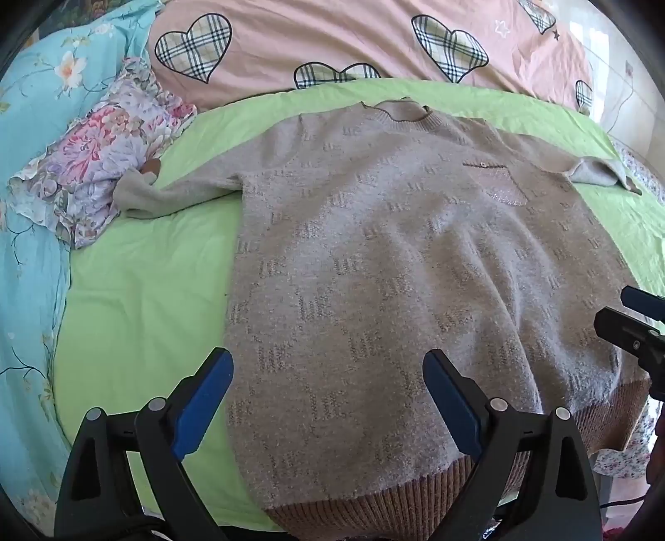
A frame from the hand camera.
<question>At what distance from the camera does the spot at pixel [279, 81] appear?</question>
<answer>about 18 inches</answer>
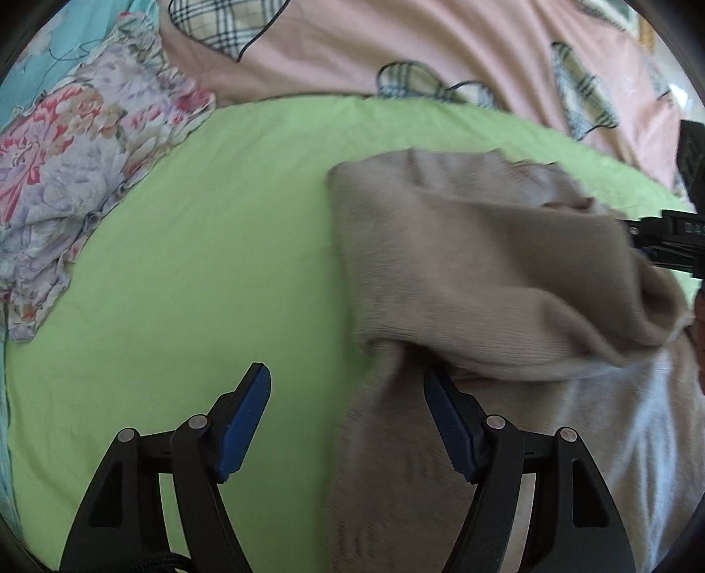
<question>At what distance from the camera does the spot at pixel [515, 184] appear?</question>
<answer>about 8 inches</answer>
